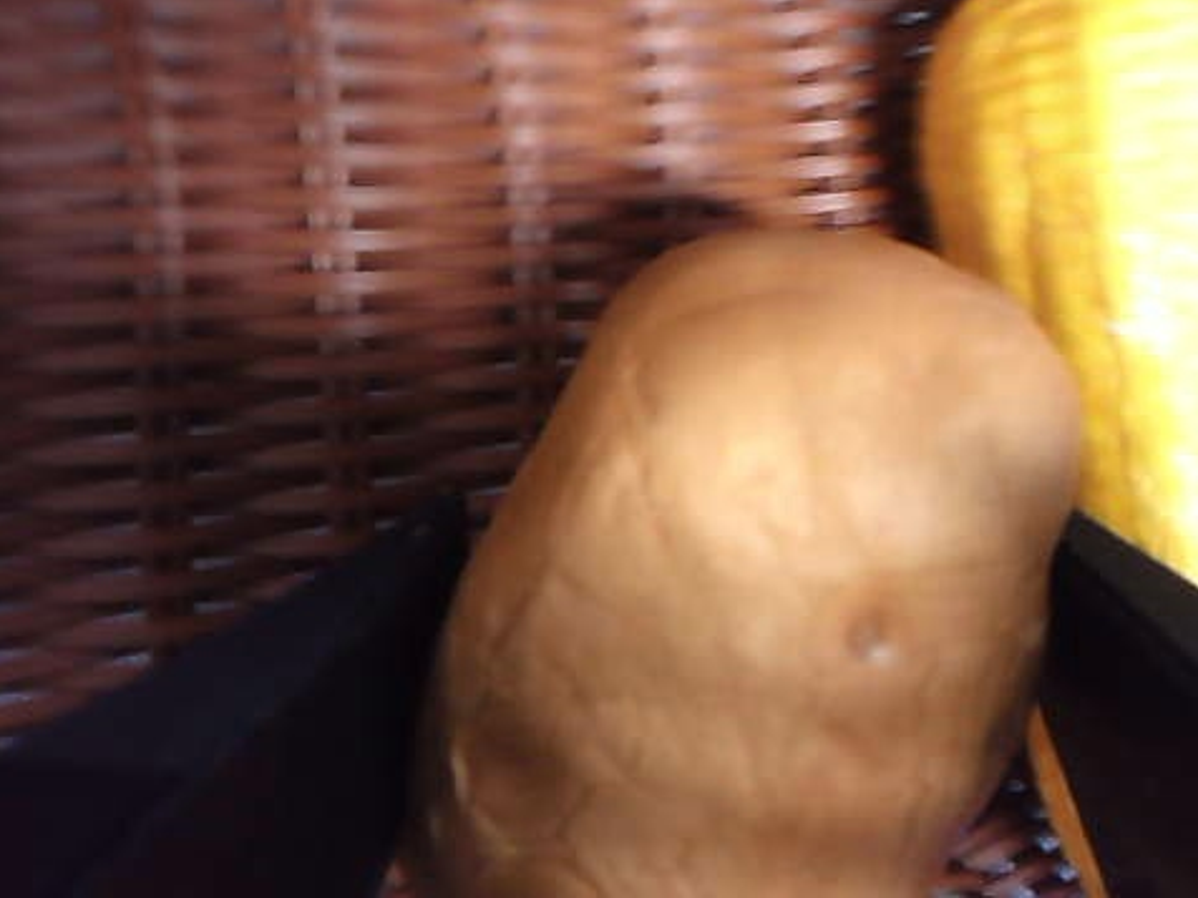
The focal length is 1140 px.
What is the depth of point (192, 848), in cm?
7.7
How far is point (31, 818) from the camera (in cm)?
6.3
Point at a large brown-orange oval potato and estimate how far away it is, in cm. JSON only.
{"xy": [756, 572], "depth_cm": 8.9}
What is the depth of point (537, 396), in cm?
16.0
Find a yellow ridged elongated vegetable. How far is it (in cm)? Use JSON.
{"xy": [1133, 270], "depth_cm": 15.4}
